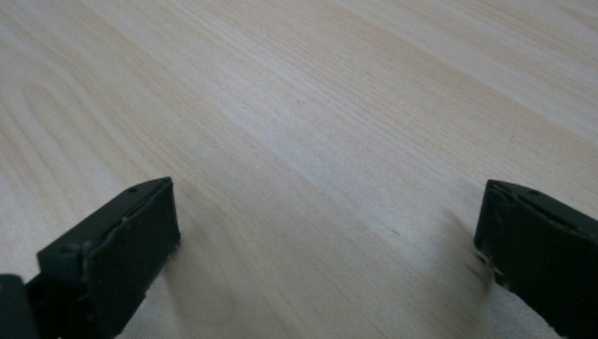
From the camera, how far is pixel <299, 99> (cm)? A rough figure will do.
13
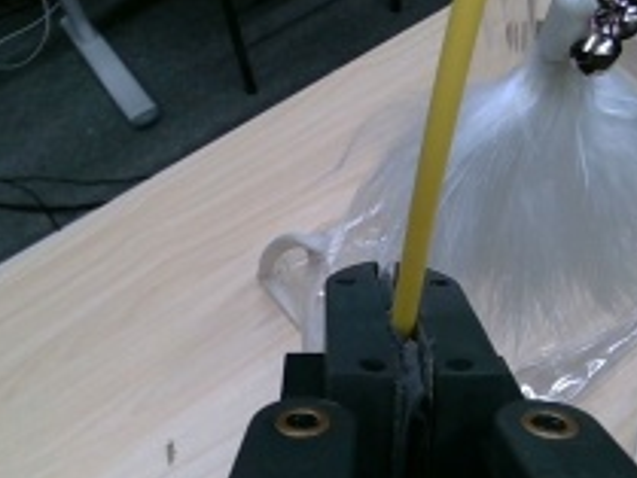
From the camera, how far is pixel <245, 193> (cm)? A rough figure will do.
53
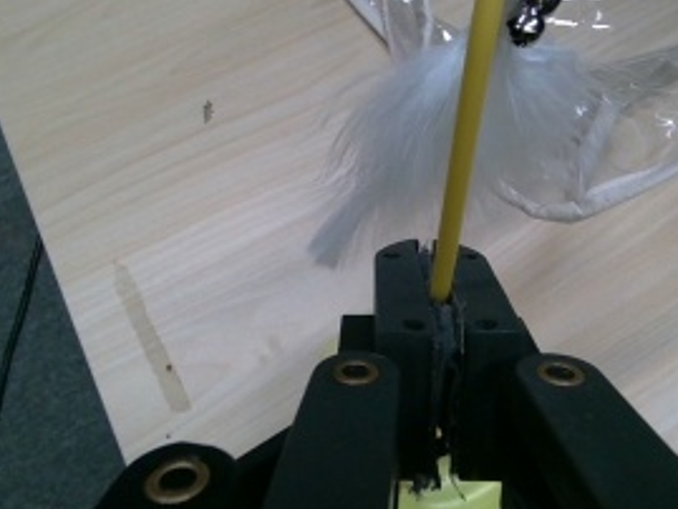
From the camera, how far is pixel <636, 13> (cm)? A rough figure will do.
33
